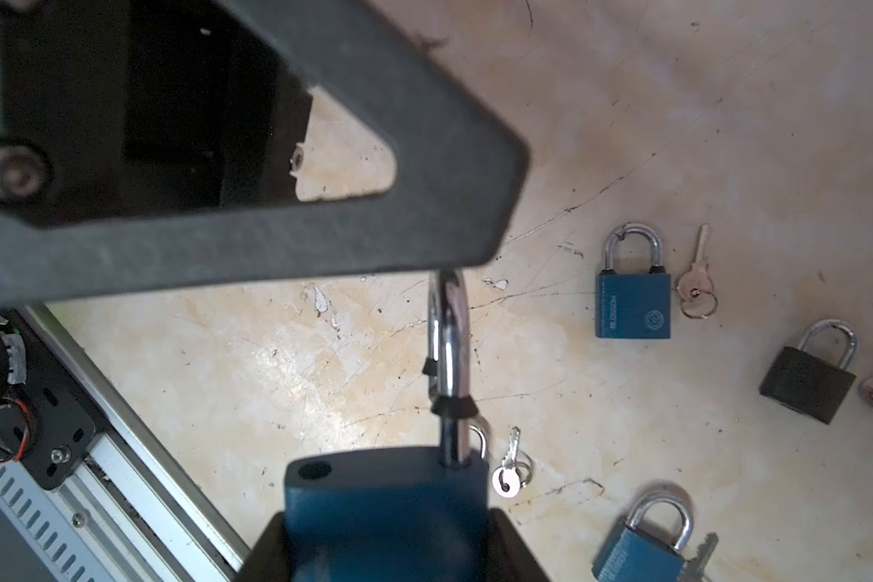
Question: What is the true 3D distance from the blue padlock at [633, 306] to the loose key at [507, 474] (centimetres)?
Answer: Just about 11.9 centimetres.

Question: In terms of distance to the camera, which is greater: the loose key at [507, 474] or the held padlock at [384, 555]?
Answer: The loose key lies farther out.

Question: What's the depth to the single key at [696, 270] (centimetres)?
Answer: Estimated at 23.0 centimetres.

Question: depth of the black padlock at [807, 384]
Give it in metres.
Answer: 0.215 metres from the camera.

